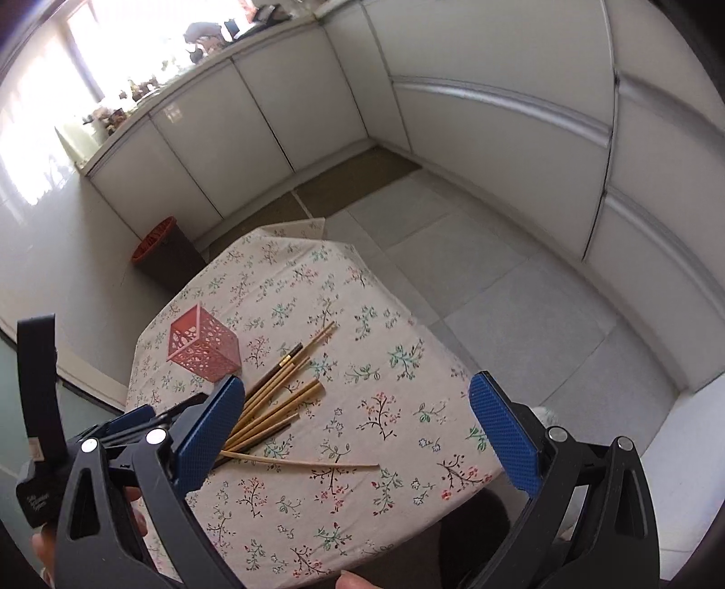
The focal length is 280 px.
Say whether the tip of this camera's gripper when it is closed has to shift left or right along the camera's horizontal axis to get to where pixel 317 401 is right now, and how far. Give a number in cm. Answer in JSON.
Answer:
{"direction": "left", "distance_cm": 5.1}

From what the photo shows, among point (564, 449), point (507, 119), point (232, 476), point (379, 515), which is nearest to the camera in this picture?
point (564, 449)

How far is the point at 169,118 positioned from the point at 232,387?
1.228 m

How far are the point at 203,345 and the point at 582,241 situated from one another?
728 mm

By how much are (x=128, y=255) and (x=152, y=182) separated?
0.331 m

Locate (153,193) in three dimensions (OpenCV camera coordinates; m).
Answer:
(-0.899, -0.467, 0.921)

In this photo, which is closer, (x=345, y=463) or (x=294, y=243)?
(x=345, y=463)

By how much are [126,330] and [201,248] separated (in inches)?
24.78

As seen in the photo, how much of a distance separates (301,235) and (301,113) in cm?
73.8

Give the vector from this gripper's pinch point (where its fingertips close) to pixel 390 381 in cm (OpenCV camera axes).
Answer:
(3.8, 5.9, 18.7)

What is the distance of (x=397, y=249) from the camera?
2.646ft

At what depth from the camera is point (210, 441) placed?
0.247ft

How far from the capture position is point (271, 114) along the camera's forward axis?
0.949 metres

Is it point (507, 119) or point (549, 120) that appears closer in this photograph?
point (549, 120)

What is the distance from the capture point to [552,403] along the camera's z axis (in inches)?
16.97

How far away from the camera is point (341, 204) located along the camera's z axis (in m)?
1.047

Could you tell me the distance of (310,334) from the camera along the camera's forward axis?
1.299 ft

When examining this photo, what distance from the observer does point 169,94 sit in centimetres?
68.0

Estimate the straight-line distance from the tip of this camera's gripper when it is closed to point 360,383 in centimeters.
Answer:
20.8

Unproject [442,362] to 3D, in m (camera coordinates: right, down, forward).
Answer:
(0.099, 0.073, 0.310)

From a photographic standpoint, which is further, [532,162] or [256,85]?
[256,85]

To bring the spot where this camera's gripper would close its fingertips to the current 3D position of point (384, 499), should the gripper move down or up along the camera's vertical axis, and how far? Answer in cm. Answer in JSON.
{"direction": "down", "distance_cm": 17.3}

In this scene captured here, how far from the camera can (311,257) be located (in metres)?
0.493

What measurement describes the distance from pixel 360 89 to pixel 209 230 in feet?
3.101

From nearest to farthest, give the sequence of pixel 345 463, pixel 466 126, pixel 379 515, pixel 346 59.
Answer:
pixel 379 515 < pixel 345 463 < pixel 466 126 < pixel 346 59

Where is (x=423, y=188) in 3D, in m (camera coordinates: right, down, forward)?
(0.241, -0.403, 0.939)

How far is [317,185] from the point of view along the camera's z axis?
121.5 centimetres
